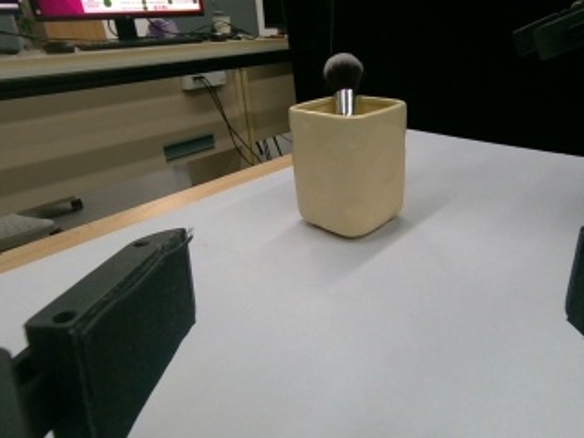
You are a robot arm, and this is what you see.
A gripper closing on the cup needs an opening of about 9.8 cm.
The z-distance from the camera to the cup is 31.9 cm.
